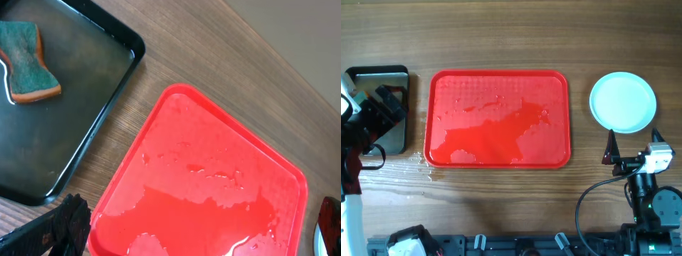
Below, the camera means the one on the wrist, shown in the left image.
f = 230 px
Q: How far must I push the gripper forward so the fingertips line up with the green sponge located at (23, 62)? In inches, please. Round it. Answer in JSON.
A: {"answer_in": 8}
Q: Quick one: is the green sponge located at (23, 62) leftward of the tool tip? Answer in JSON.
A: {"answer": true}
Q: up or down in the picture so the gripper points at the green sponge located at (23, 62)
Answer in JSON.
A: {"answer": "up"}
